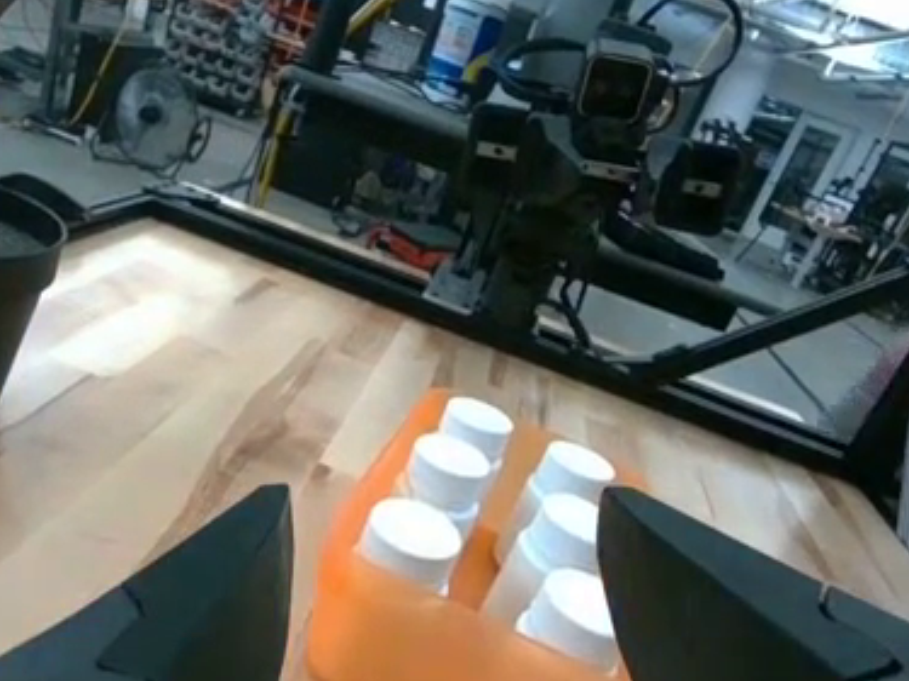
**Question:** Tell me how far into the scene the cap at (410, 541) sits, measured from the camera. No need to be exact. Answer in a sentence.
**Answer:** It's about 284 millimetres away.

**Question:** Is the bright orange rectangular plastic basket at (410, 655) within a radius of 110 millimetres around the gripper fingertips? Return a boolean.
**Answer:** false

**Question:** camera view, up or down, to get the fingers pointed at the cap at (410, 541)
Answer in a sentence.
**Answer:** Shift down.

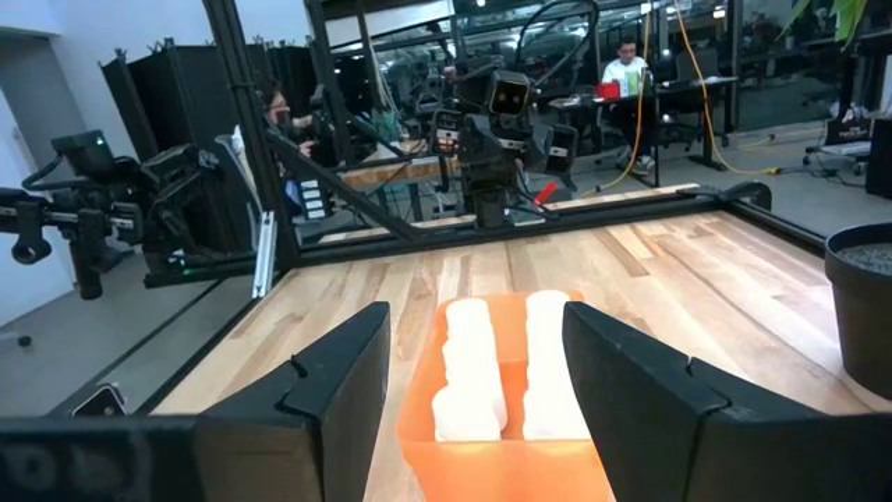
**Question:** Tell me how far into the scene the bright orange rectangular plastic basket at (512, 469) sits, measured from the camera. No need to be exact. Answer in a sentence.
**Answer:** It's about 249 millimetres away.

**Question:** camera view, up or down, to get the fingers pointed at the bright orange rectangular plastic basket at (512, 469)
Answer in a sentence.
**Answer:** Shift down.

